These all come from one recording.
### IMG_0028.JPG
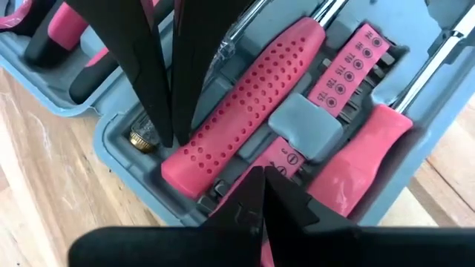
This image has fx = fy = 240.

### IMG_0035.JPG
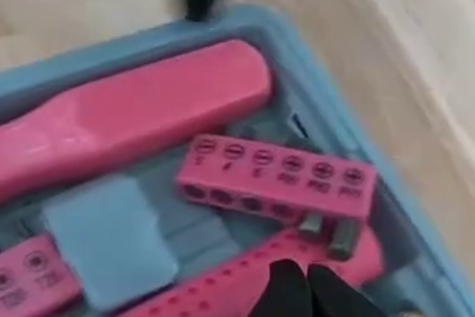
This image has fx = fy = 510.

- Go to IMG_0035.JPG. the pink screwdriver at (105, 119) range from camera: 12.9 centimetres
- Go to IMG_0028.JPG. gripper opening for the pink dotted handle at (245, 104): 2.0 centimetres
